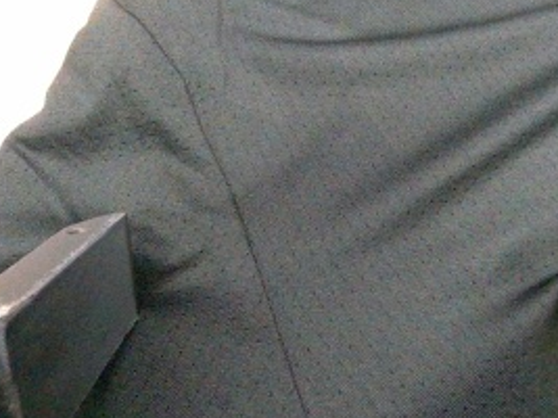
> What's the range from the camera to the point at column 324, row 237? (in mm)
120 millimeters
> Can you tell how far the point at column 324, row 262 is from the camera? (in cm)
11.6 centimeters
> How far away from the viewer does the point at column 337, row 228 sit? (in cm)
12.1 centimeters
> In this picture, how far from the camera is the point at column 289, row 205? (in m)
0.124 meters
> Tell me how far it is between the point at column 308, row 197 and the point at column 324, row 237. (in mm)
13 millimeters
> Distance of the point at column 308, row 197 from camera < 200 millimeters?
yes
